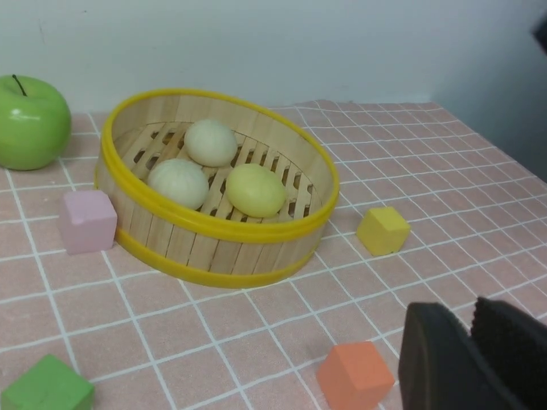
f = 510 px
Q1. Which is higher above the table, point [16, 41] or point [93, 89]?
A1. point [16, 41]

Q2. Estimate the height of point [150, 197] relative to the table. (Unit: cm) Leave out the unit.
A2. 6.1

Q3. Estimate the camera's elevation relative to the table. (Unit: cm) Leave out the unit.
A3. 30.4

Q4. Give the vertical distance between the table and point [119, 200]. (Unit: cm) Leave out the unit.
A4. 3.8

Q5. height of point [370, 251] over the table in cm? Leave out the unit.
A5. 0.0

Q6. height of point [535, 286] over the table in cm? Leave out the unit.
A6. 0.0

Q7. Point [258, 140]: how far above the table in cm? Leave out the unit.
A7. 2.8

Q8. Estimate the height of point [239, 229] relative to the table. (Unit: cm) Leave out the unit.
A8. 6.1

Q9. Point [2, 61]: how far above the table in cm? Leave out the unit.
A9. 5.9

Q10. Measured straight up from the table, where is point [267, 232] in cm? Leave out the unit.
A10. 6.0

